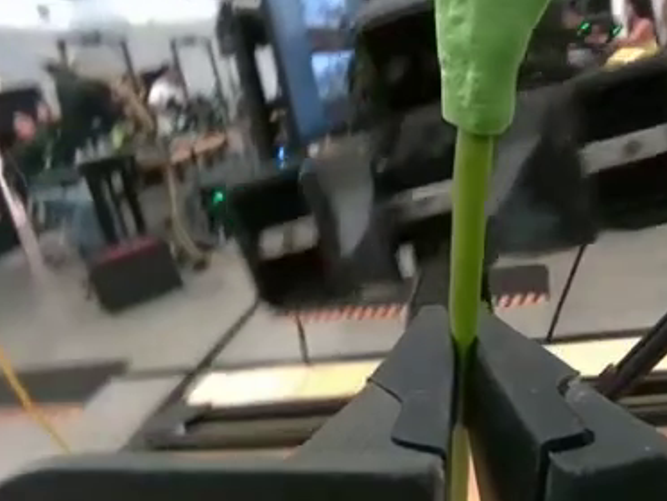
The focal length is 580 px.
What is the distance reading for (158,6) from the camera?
4953 millimetres

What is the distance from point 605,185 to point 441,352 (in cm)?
16.8

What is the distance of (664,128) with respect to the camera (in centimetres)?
19.9

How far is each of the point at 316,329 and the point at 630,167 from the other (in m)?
2.762

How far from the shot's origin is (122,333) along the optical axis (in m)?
3.527

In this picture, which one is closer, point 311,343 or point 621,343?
point 621,343

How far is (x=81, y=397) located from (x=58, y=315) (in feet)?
4.591

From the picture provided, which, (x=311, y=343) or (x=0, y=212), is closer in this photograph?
(x=311, y=343)

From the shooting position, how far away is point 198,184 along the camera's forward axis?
4.891m

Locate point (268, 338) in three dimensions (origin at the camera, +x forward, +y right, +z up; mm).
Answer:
(3016, -321, -445)

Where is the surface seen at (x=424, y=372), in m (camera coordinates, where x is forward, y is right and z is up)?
(0.076, 0.012, -0.016)

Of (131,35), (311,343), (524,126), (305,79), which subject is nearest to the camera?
(524,126)

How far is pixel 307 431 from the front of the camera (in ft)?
2.175

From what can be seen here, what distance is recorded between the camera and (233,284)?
12.775ft

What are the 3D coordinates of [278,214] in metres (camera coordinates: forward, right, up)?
(0.253, -0.022, 0.015)

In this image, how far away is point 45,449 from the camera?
98.49 inches

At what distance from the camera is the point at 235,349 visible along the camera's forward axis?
2970mm

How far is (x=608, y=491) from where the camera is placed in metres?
0.044

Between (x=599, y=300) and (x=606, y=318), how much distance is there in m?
0.187

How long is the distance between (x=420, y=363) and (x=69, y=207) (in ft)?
15.457

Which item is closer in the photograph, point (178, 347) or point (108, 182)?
point (178, 347)

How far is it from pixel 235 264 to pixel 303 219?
161.89 inches

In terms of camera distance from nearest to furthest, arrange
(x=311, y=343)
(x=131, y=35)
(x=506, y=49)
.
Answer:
(x=506, y=49)
(x=311, y=343)
(x=131, y=35)
